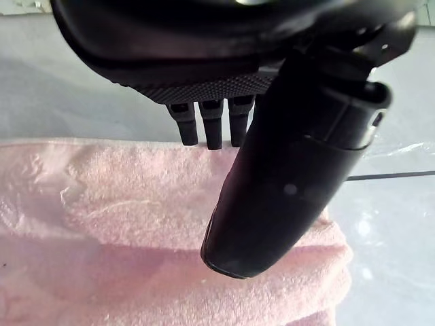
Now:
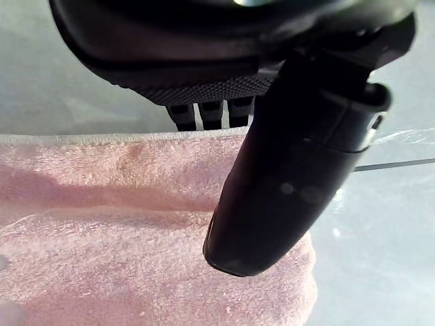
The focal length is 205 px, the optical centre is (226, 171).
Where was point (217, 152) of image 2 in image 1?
hidden
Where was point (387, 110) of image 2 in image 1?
on the gripper
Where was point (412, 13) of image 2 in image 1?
on the gripper
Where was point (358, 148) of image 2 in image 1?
on the gripper
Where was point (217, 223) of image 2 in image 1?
on the gripper
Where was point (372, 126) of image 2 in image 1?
on the gripper
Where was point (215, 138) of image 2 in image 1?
hidden
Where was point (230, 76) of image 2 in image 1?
on the gripper
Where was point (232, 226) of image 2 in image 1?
on the gripper
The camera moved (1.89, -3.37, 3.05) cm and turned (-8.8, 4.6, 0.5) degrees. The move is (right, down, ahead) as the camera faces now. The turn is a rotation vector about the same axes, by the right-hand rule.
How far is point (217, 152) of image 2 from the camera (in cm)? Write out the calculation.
Match in image 1: hidden, so can't triangulate
Depth ≈ 15.1 cm
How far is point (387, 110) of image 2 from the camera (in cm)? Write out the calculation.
Match in image 1: it moves with the camera, so can't triangulate
Depth ≈ 4.6 cm
